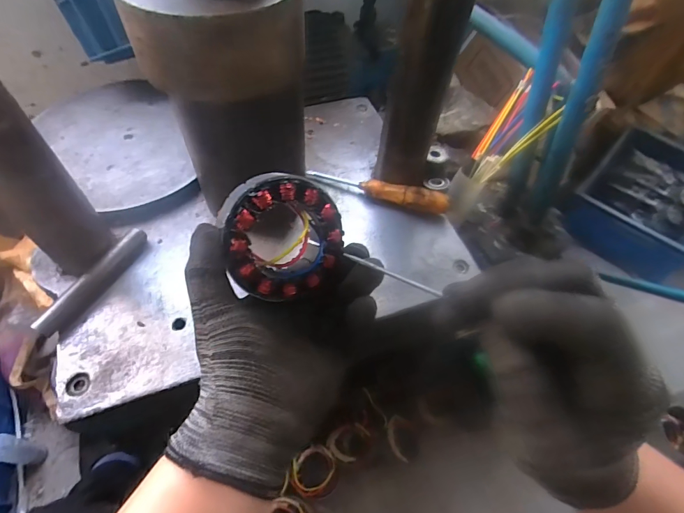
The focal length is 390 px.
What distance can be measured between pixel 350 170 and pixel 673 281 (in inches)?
41.12

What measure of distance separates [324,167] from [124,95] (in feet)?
1.015

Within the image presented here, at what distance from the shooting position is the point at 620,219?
36.90 inches

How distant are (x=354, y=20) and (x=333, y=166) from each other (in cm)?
39.6

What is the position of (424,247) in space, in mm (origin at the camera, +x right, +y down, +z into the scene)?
(102, -12, 480)

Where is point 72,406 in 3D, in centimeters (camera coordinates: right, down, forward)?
(-24.6, 13.7, 35.7)

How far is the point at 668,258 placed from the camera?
0.877 metres

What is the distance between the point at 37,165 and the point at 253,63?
21.1 cm

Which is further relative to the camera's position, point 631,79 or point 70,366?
point 631,79

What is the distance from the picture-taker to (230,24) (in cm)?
27.3

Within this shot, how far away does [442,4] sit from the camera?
1.113ft

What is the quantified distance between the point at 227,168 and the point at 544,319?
322mm

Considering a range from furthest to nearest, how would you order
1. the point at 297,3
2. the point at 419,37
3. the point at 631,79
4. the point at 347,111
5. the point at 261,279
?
the point at 631,79
the point at 347,111
the point at 419,37
the point at 297,3
the point at 261,279

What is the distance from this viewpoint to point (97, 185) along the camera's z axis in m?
0.478

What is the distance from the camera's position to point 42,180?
1.141 feet

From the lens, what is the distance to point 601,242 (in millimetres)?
1011

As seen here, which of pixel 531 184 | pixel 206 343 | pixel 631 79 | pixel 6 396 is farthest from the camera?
pixel 631 79

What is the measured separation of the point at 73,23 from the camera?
0.507 m

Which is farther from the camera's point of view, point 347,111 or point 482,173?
point 347,111

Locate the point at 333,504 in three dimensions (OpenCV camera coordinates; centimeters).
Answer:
(-1.4, 44.5, 69.7)

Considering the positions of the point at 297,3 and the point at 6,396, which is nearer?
the point at 297,3

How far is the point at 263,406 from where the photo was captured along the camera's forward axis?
22.8 cm

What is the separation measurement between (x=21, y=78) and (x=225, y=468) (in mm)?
945
